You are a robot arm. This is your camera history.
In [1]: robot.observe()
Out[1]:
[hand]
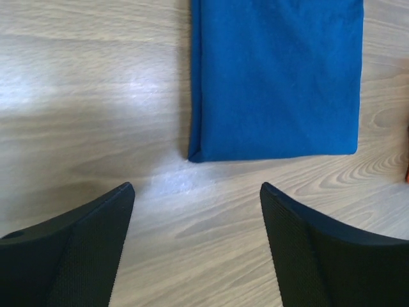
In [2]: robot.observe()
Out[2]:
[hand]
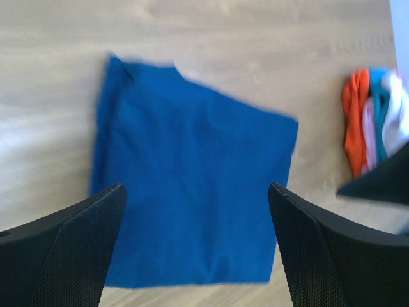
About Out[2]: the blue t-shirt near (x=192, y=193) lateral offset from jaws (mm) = left 8
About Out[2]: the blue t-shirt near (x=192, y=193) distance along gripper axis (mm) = 58
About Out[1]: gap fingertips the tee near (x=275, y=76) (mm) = 128
